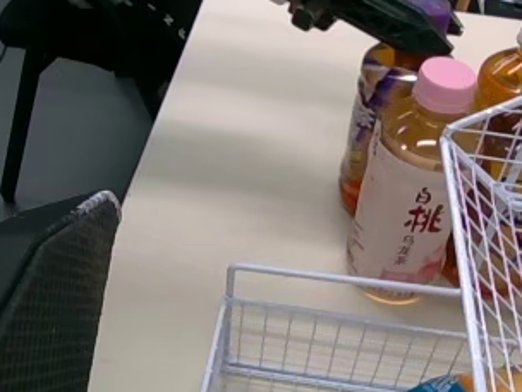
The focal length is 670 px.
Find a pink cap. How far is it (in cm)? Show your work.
Location: (445, 81)
Edge pixels: (416, 85), (476, 85)
Span in the image = 476 - 416 = 60 px
True span ~ 3.2 cm
Depth = focal length * true span / span in the image = 670 * 3.2 / 60 = 35.7 cm
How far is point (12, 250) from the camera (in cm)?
7.3
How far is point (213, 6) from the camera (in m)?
0.707
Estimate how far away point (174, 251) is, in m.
0.444
